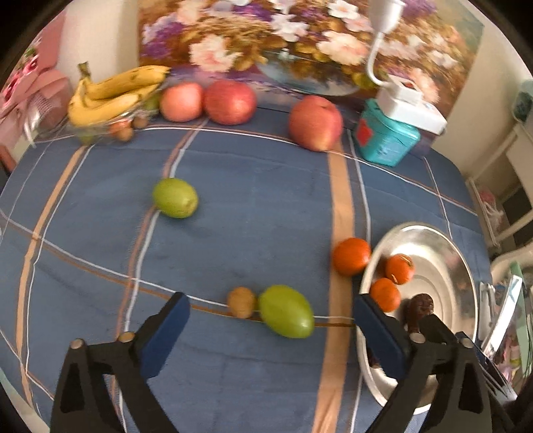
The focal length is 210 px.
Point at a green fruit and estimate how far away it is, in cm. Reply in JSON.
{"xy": [286, 311], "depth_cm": 14.7}
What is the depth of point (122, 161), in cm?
21.7
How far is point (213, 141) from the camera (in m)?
0.245
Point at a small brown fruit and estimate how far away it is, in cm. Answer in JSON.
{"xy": [242, 301], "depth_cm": 15.5}
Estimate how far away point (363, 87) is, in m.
0.238
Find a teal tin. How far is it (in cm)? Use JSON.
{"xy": [383, 140], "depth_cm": 23.3}
